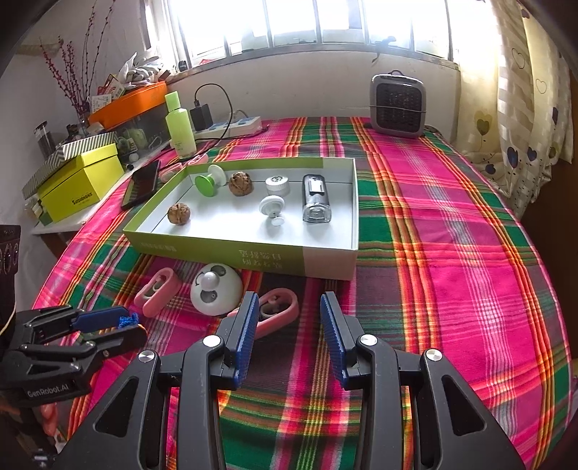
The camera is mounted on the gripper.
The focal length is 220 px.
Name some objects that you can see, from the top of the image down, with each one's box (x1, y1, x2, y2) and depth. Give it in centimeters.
gray space heater: [370, 72, 426, 138], 33.2 cm
green bottle: [165, 91, 197, 157], 37.3 cm
white power strip: [194, 117, 262, 140], 45.9 cm
green white box lid: [124, 157, 358, 279], 23.3 cm
black smartphone: [121, 160, 160, 210], 34.5 cm
green white suction hook: [195, 164, 227, 197], 26.8 cm
walnut: [229, 171, 254, 197], 25.6 cm
clear black bottle: [302, 174, 331, 223], 20.6 cm
white round device: [265, 175, 290, 197], 24.5 cm
white round device: [259, 195, 285, 226], 21.9 cm
walnut: [167, 203, 191, 225], 23.1 cm
white round device: [191, 263, 243, 316], 15.7 cm
white round knob: [200, 271, 219, 291], 15.6 cm

